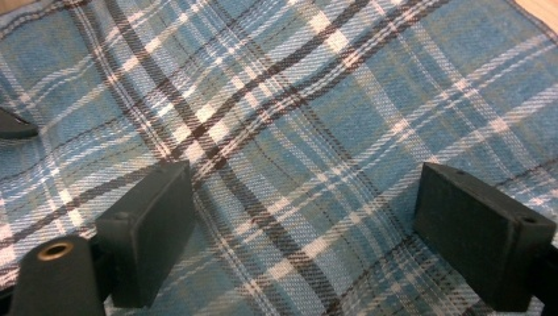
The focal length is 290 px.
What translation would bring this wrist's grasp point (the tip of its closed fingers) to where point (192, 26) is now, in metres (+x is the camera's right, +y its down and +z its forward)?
(-0.044, -0.060, 0.003)

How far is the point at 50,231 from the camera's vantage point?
94 millimetres

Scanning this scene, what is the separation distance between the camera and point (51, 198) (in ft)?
0.32

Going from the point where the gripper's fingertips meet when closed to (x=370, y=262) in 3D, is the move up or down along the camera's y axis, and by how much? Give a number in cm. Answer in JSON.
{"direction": "down", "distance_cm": 2.7}

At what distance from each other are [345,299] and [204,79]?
90 mm

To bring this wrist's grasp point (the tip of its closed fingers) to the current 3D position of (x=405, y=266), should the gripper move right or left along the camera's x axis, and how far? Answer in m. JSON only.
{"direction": "right", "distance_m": 0.032}

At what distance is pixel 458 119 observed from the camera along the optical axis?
9.4cm

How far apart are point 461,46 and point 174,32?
0.355ft

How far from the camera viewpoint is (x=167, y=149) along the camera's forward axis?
103 mm

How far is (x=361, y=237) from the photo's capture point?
0.09m

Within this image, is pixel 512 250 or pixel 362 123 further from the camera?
pixel 362 123

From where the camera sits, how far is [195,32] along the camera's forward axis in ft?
0.38

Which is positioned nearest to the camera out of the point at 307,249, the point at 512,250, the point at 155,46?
the point at 512,250

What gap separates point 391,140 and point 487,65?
42 millimetres

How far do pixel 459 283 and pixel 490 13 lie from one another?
0.300ft

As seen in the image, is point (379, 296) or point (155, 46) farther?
point (155, 46)

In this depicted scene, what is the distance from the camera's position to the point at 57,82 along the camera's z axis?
0.386 feet

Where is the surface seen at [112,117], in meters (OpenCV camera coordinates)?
(-0.064, -0.015, 0.110)

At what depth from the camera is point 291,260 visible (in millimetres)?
87

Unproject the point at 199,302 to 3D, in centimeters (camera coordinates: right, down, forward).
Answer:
(-2.4, 4.4, 8.6)

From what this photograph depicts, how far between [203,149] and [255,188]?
0.94 inches

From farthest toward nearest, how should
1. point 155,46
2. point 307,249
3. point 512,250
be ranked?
point 155,46 → point 307,249 → point 512,250

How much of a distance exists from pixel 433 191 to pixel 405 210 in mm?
16

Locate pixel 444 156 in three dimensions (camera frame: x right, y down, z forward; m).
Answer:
(0.054, -0.001, 0.093)

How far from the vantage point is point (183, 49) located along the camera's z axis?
0.11m

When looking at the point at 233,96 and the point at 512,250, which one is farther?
the point at 233,96

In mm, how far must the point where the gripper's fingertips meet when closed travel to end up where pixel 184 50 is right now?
67
